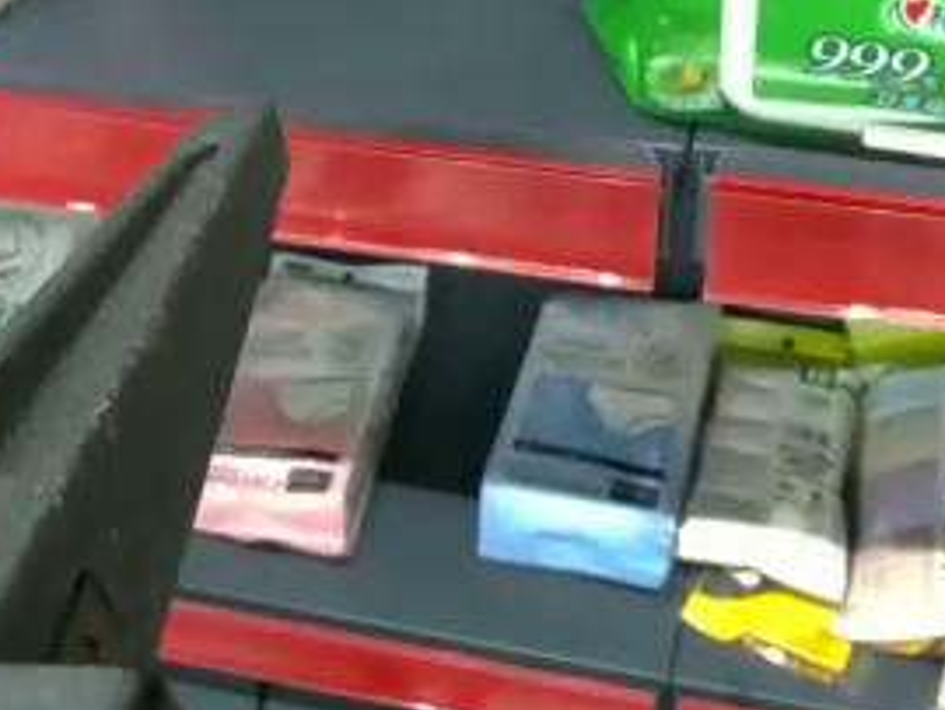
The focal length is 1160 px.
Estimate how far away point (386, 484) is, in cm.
73.3
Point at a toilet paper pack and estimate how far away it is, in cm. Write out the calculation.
Pixel: (582, 487)
Endpoints: (507, 414), (692, 451)
Span in pixels = √((692 − 507)² + (451 − 414)²) = 189 px
Physical span ≈ 11.5 cm
Depth = focal length × physical span ÷ span in pixels = 1160 × 11.5 ÷ 189 = 70.6 cm
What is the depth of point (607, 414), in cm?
70.9
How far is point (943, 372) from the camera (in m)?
0.700
